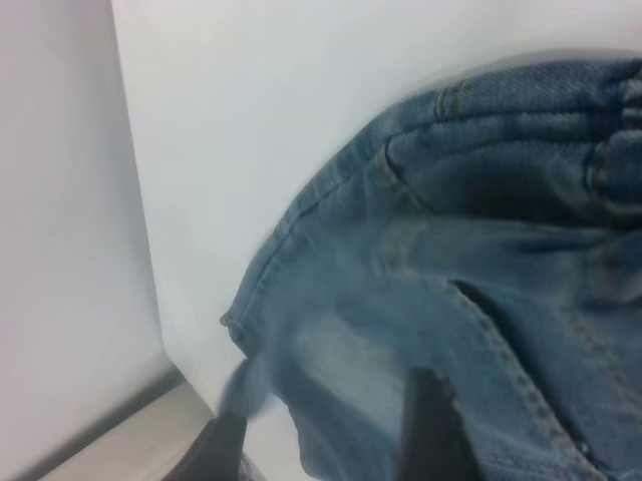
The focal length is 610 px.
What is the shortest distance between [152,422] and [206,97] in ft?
2.57

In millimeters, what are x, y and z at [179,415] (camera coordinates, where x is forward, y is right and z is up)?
(1054, -235, -292)

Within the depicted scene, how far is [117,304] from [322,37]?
0.62 m

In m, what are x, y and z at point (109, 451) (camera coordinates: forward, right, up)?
(0.987, -0.330, -0.331)

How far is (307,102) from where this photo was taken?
297mm

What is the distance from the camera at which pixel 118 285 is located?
2.541 ft

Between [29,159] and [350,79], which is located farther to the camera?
[29,159]

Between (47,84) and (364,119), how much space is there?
350mm

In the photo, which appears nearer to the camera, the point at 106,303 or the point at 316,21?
the point at 316,21

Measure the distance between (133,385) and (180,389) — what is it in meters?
0.11

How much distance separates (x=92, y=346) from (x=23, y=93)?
418 millimetres

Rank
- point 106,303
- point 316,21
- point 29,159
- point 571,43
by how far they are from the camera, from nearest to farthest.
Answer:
point 571,43 → point 316,21 → point 29,159 → point 106,303

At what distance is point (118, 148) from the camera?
2.016 feet

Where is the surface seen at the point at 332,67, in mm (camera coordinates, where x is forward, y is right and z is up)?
(268, 7, 78)

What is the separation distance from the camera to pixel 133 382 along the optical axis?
979 millimetres

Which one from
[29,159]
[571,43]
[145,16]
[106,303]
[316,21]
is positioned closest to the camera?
[571,43]

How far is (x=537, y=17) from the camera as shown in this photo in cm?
18.4

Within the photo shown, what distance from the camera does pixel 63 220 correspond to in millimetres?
629

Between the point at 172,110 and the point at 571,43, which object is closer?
the point at 571,43

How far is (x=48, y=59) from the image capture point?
49.8 centimetres

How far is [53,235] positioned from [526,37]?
1.827ft

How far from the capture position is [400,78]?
0.789 feet

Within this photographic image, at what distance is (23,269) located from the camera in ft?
2.08
